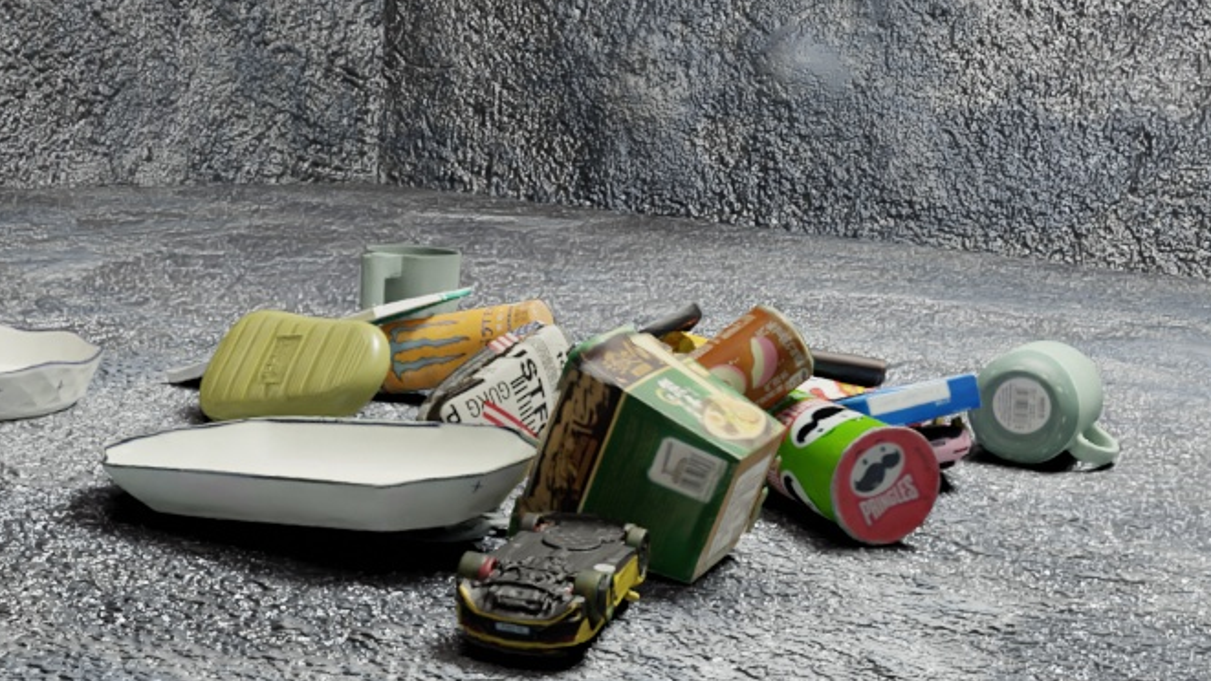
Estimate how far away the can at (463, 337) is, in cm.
132.9
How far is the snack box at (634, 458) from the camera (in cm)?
91.7
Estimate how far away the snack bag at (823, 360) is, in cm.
132.6
